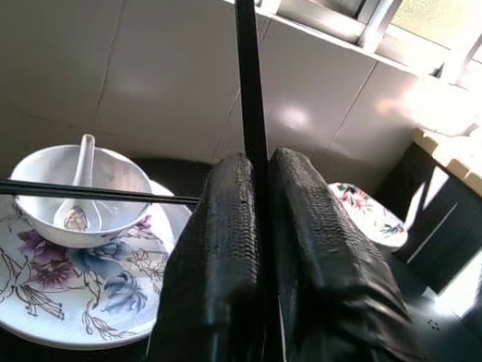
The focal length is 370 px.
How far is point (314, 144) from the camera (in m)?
0.656
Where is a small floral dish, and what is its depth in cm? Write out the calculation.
Pixel: (374, 213)
Opposite edges: (334, 183), (401, 245)
Size in the image = √((401 - 334)² + (245 - 183)²) = 91 px
True size ≈ 13.1 cm
Depth = focal length · true size / size in the image = 370 · 13.1 / 91 = 53.3 cm
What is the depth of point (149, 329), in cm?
29.2
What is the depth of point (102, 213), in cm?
37.2
